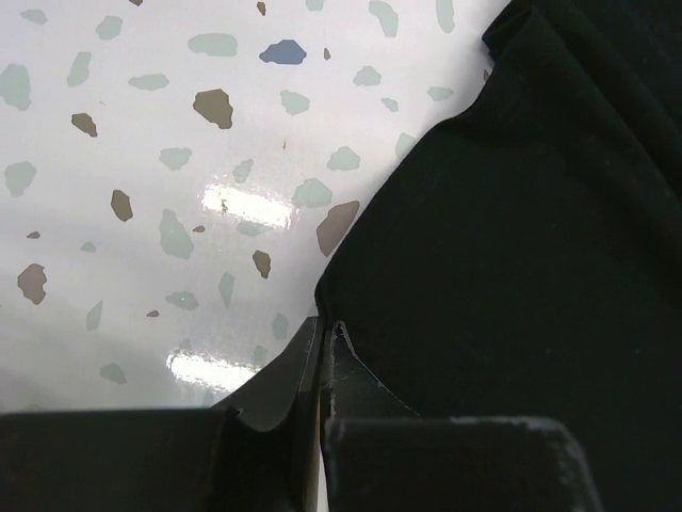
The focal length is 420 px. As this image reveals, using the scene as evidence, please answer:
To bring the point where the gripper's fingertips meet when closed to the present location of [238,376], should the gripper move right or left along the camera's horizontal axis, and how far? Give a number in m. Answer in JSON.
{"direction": "left", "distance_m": 0.040}

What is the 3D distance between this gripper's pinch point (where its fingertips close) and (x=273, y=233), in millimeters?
55

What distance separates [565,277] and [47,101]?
239 millimetres

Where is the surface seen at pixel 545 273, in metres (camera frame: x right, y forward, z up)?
(0.088, 0.185, -0.006)

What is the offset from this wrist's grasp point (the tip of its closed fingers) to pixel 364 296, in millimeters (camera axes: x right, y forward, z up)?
(16, 34, 8)

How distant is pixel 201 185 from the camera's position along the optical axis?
180mm

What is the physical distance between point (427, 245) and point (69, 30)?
0.589ft

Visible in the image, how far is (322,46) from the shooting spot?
0.182 m

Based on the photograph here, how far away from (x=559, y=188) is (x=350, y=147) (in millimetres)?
96

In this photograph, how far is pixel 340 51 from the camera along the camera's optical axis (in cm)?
18.2

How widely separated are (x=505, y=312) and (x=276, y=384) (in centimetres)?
13.0

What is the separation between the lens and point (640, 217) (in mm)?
181

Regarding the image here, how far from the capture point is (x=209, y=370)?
181 millimetres

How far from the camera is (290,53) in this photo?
7.12 inches

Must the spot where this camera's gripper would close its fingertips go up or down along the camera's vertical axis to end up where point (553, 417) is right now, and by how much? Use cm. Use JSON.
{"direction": "down", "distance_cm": 4.7}

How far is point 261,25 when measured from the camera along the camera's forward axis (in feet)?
0.591

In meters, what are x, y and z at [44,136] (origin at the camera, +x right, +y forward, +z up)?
(-0.130, 0.176, 0.053)

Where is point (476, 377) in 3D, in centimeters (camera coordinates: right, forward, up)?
(5.7, 18.4, -5.2)

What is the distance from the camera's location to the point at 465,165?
0.183 metres

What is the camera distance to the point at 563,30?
177 millimetres

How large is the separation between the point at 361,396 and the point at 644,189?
0.559 ft

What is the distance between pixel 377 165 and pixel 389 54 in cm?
5.0
